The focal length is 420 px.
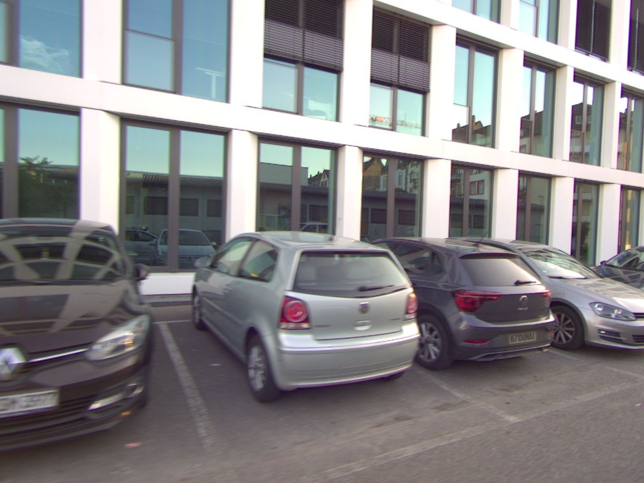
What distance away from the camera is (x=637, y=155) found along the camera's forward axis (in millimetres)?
16258

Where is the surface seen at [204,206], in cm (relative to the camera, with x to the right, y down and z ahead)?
(-707, -201, 2497)

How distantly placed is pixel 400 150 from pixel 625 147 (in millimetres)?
11715

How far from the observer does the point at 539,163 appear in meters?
13.1

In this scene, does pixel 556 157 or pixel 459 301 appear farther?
pixel 556 157

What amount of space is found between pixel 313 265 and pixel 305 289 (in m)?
0.61

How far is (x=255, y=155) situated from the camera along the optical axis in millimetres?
9213

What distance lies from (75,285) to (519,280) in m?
4.56

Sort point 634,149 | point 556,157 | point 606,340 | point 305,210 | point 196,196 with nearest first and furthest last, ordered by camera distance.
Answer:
point 606,340, point 556,157, point 634,149, point 196,196, point 305,210

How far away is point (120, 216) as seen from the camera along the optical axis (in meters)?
7.98

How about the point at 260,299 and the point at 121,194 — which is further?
the point at 121,194

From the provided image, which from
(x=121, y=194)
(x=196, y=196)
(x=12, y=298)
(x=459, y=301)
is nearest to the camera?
(x=12, y=298)

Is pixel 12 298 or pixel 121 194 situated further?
pixel 121 194

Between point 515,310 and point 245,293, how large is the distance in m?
3.03

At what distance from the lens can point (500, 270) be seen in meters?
4.90

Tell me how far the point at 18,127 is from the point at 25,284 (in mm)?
5169

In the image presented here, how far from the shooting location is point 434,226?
1119 cm

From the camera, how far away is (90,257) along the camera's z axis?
4771 mm

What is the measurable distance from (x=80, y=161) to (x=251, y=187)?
3207 mm

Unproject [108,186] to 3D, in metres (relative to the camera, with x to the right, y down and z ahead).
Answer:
(-3.95, -0.97, 7.68)

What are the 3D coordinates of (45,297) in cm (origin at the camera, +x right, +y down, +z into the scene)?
(-206, 40, 307)

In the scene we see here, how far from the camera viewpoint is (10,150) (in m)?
7.15

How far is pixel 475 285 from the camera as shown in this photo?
454 centimetres
